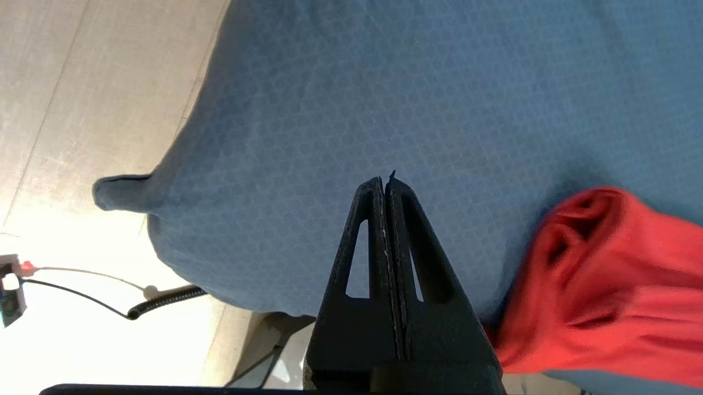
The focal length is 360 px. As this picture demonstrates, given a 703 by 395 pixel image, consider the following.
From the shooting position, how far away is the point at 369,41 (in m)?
0.188

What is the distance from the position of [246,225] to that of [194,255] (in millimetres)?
44

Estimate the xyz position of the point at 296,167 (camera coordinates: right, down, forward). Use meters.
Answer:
(-0.029, -0.019, 0.194)

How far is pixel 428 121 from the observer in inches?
7.85

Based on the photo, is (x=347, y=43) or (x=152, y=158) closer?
(x=347, y=43)

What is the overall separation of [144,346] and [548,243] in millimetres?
781

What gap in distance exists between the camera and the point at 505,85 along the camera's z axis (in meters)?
0.213

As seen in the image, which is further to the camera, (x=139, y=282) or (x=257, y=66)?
(x=139, y=282)

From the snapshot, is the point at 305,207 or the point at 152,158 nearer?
the point at 305,207

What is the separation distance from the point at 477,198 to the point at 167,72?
0.668 m

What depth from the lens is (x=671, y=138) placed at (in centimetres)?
27.0

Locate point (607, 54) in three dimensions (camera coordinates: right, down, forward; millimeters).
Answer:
(171, -100, 237)

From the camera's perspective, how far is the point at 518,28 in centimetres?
21.1

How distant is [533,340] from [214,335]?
696mm

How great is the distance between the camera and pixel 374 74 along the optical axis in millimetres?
189

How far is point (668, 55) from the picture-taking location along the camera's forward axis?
25.6 cm

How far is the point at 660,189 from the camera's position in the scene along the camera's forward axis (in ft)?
0.892
